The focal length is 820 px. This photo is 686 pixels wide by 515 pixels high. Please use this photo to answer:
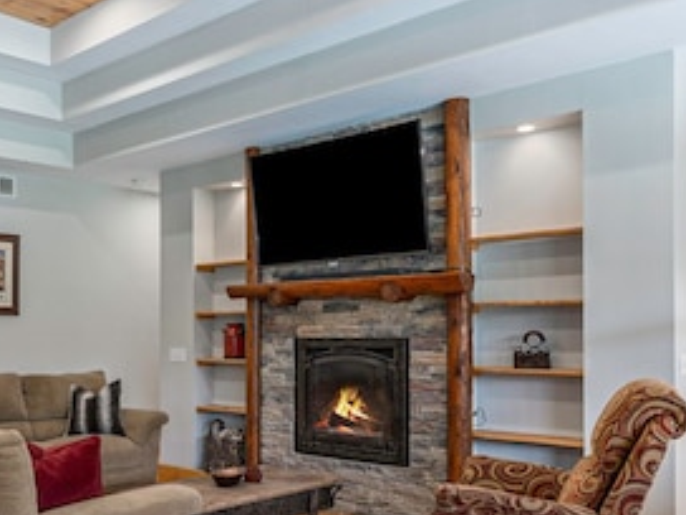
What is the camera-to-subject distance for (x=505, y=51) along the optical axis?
455 centimetres

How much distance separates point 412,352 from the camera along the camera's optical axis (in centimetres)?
547

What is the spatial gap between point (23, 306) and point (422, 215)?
382 centimetres

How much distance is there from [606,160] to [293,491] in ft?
8.15

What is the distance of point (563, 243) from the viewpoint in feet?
17.0

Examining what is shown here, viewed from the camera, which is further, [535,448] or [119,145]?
[119,145]

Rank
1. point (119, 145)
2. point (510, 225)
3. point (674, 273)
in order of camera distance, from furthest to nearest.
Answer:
point (119, 145) > point (510, 225) > point (674, 273)

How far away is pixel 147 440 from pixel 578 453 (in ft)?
9.92

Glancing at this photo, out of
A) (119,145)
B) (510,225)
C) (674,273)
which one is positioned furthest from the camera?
(119,145)

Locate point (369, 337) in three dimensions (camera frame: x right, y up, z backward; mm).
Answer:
(162, -557, -5674)

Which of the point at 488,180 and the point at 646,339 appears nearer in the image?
the point at 646,339

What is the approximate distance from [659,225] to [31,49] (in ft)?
13.6

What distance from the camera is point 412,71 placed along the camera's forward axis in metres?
4.82

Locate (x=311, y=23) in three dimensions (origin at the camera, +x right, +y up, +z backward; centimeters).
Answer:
(-20, 127, -468)

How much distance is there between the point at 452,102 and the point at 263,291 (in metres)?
1.88

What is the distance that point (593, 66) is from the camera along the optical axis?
487 cm

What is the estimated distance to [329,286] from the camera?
5.67 meters

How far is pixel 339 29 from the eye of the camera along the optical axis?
4.69 m

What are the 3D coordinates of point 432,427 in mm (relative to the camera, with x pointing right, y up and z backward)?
(557, -1104, -5308)

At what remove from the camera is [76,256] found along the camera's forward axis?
24.8ft

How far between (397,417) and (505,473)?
5.13ft

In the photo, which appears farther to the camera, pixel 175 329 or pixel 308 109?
pixel 175 329

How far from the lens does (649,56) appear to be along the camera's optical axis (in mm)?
4705
